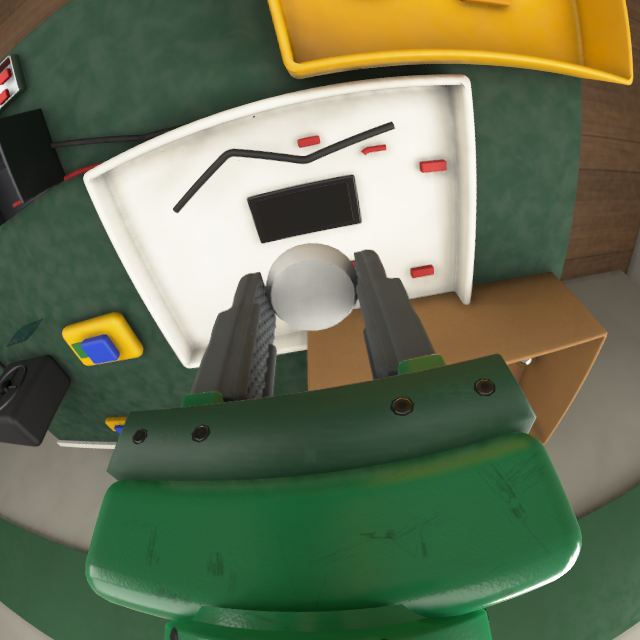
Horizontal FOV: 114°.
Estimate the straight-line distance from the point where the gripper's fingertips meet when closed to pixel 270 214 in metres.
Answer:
0.393

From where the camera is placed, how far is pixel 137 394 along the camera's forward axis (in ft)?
2.695

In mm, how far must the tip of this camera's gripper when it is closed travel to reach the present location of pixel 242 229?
420

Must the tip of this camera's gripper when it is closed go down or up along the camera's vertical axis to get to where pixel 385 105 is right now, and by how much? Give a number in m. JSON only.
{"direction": "up", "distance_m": 0.307}

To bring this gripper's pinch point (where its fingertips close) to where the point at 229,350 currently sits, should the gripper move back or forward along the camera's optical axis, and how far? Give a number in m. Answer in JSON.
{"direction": "back", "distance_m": 0.051}

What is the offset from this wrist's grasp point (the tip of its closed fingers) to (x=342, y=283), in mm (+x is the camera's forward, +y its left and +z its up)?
(-12, -13, 0)

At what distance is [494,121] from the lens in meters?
0.416

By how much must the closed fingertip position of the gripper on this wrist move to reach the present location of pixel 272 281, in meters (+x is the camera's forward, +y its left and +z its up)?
(-0.012, 0.017, 0.001)

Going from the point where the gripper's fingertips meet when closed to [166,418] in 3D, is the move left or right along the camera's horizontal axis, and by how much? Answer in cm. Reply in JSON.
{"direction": "left", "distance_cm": 3.4}

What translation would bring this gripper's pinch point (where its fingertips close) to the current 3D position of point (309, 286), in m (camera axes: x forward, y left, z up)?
(-0.012, 0.001, -0.001)

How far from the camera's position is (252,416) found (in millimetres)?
66

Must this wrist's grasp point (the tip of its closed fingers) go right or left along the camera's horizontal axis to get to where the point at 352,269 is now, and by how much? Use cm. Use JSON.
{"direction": "right", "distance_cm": 1.8}

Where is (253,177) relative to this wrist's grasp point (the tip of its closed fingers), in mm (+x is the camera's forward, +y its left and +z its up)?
(319, 102, 211)

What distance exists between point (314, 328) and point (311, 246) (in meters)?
0.040

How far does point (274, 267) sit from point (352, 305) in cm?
4.0

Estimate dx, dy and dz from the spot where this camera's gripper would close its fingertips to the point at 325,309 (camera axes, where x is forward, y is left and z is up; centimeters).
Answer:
(-0.4, -0.6, -1.1)

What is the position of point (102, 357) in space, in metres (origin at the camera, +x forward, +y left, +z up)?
(0.630, 0.508, -0.088)

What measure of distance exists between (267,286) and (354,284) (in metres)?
0.039

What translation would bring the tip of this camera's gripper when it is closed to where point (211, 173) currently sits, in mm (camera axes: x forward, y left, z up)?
(255, 151, 192)

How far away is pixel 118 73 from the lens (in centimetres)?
33.7
